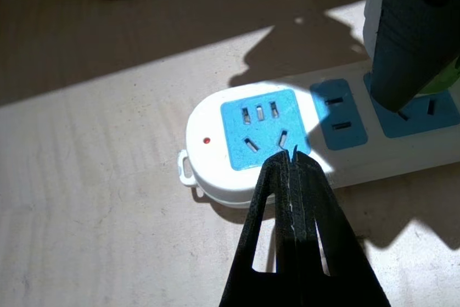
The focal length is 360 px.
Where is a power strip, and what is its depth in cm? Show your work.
Pixel: (258, 139)
Edge pixels: (327, 69), (351, 184)
Span in the image = sqrt((351 - 327)^2 + (184 - 69)^2) = 117 px
Physical span ≈ 5.3 cm
Depth = focal length * physical span / span in the image = 360 * 5.3 / 117 = 16.3 cm
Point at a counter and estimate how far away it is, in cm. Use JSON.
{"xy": [71, 221], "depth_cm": 20.8}
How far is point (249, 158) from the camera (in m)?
0.15
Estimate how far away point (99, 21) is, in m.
0.26
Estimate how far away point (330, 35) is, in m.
0.23
